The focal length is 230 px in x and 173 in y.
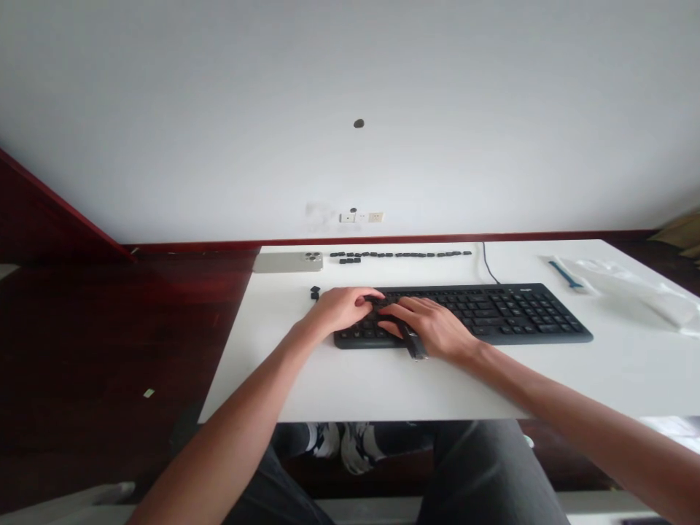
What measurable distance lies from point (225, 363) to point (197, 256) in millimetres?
1650

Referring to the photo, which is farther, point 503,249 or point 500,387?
point 503,249

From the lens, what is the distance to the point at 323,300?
14.25 inches

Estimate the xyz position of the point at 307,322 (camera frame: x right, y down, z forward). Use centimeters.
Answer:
(-6.3, 11.7, 32.6)

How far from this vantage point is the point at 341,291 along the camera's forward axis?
0.372 m

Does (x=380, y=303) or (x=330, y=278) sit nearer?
(x=380, y=303)

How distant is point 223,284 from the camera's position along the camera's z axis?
148.7 cm

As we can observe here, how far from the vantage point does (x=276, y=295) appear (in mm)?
449

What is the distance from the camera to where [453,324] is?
35.6cm

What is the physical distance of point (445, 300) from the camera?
445 millimetres

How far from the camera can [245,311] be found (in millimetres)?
417

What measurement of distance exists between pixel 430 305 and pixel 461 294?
12.2 cm

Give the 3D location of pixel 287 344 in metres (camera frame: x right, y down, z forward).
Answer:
(-0.086, 0.148, 0.302)

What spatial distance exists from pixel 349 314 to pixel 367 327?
6.8cm

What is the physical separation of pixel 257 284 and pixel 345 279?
7.58 inches

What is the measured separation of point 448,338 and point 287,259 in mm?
382

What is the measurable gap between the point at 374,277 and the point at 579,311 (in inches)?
15.25

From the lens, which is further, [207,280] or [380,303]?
[207,280]

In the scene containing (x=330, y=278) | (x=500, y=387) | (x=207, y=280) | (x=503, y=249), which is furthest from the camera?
(x=207, y=280)

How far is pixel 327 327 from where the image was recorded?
32.0 centimetres

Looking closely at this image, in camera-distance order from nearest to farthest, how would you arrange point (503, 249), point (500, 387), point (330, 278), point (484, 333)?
point (500, 387) → point (484, 333) → point (330, 278) → point (503, 249)

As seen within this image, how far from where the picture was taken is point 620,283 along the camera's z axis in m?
0.521

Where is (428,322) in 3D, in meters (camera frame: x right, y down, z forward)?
(0.115, 0.118, 0.347)
